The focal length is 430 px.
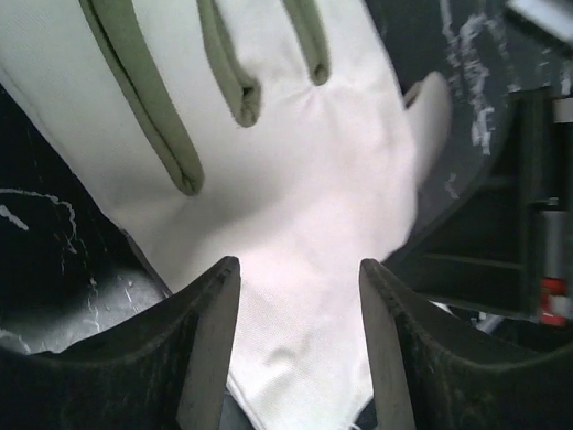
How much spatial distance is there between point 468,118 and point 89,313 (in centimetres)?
25.5

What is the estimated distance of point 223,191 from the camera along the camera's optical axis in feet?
0.596

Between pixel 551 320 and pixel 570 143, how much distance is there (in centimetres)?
7.4

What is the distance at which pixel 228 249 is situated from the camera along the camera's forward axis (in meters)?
0.185

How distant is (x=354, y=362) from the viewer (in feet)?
0.766

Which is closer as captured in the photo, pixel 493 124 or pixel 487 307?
pixel 487 307

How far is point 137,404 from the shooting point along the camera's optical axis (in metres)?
0.060

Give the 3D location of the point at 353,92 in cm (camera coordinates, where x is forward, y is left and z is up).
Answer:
(20.9, -3.3, 6.0)

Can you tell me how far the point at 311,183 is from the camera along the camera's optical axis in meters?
0.207

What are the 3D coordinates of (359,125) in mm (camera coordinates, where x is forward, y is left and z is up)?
(215, -37, 45)

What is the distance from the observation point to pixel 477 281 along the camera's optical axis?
0.200m

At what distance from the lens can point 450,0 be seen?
0.866ft

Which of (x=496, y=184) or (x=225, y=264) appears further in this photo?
(x=496, y=184)

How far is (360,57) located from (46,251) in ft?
0.526

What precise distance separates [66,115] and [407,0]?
19.3cm

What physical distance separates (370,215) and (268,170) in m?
0.069

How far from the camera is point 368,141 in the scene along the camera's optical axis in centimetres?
21.9

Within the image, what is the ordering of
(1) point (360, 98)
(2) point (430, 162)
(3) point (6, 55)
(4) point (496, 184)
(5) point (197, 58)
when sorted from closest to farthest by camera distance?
(3) point (6, 55)
(5) point (197, 58)
(4) point (496, 184)
(1) point (360, 98)
(2) point (430, 162)

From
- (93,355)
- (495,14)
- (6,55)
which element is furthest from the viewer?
(495,14)

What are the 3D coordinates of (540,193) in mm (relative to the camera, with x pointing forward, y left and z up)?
(175, -106, 9)

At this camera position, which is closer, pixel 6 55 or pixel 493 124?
pixel 6 55

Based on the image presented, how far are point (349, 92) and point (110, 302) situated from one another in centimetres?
14.1

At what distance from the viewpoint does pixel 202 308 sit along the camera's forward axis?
0.098 metres
